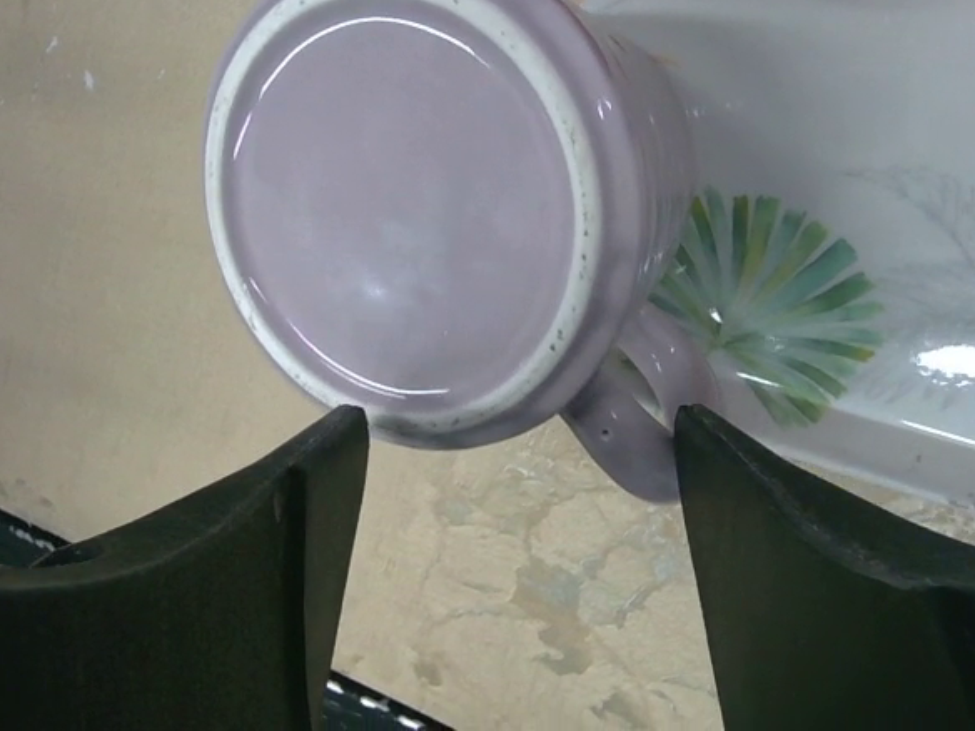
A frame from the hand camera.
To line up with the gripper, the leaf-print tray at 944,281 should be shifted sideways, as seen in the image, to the left.
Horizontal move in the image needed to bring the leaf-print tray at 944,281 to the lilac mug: left.
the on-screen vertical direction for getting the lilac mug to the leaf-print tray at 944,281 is down
